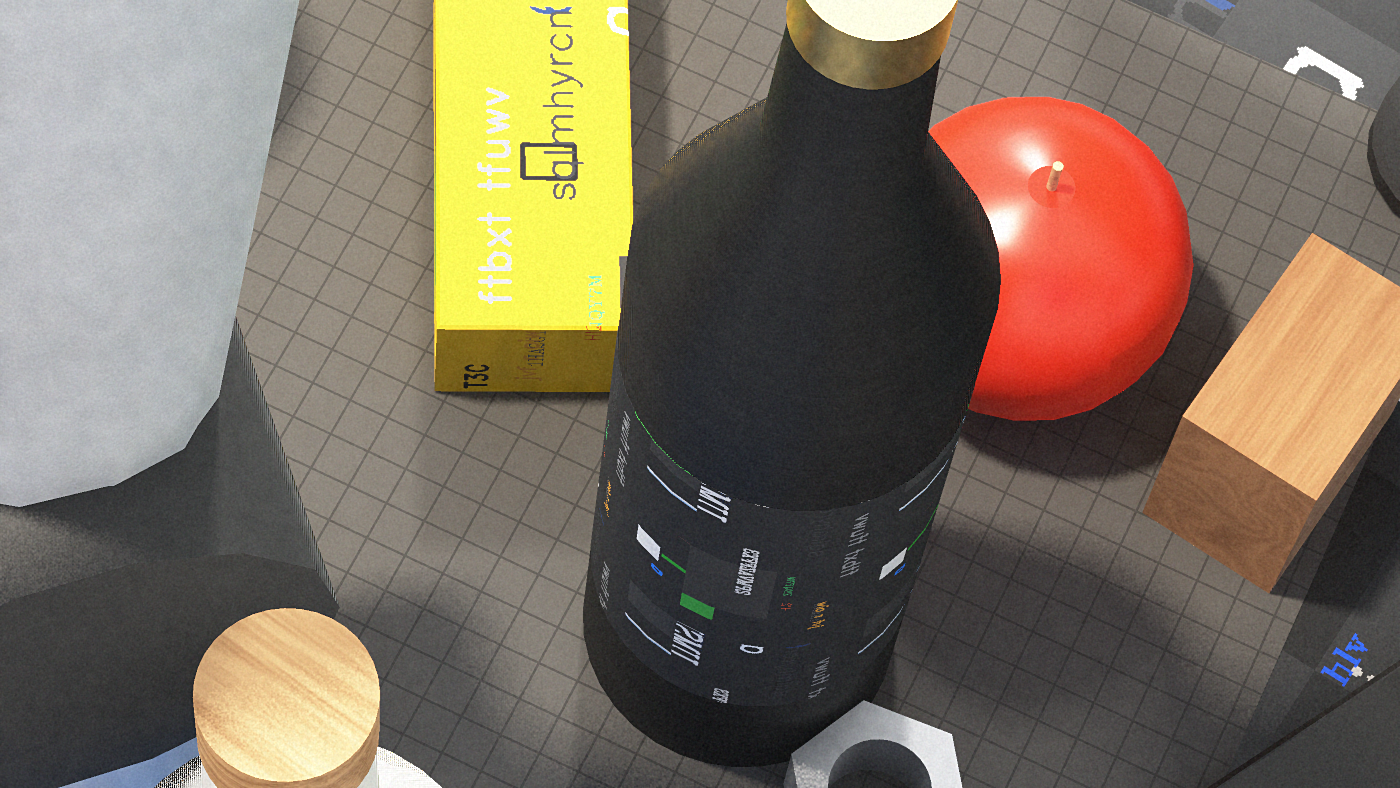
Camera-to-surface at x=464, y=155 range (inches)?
39.9 inches

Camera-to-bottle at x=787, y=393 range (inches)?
32.1 inches

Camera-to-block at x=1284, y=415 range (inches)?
38.5 inches

